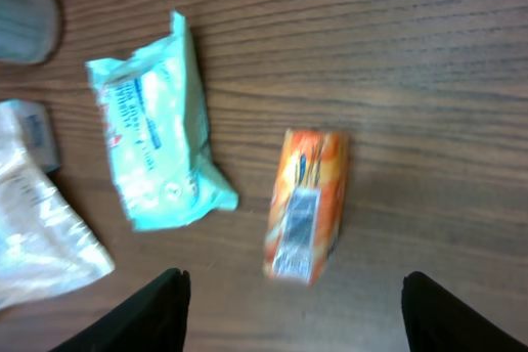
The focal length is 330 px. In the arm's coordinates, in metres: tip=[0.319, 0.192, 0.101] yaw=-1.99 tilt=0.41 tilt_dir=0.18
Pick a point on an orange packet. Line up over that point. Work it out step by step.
Orange packet: at (311, 176)
Spot straight below the gripper: (339, 222)
Offset right in the picture ≈ -0.011 m
Offset up in the picture ≈ 0.025 m
Picture right, in the arm's axes = (cos(yaw), sin(yaw)) = (cos(-1.99), sin(-1.99)) = (-0.407, -0.913)
Picture up, in the arm's axes = (-sin(yaw), cos(yaw)) = (0.913, -0.407)
Move = offset right * picture right + offset up * picture up = -0.011 * (-0.407, -0.913) + 0.025 * (0.913, -0.407) = (0.027, 0.000) m
Target = tip + move = (0.319, 0.192) + (0.027, 0.000) = (0.346, 0.192) m
Distance to move = sqrt(0.027^2 + 0.000^2) = 0.027 m
Lined up before the move (within 0.02 m)? 0.027 >= 0.02, so no
